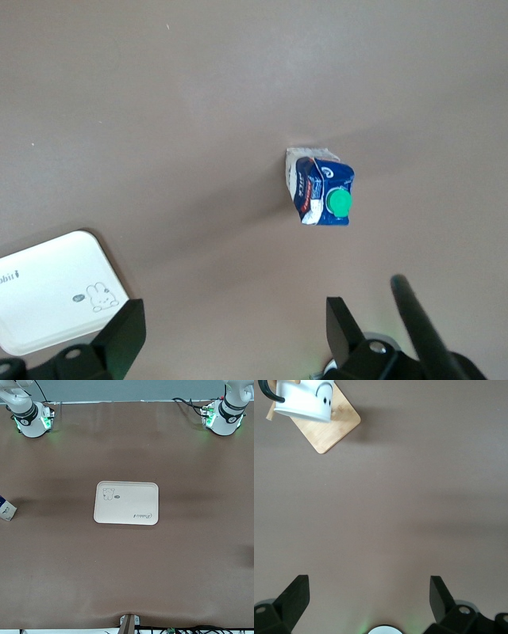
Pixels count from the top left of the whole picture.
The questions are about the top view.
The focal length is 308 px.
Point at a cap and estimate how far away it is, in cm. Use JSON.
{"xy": [339, 203], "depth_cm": 38.3}
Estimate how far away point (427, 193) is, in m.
0.595
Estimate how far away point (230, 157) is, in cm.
57.3
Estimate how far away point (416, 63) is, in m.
0.531
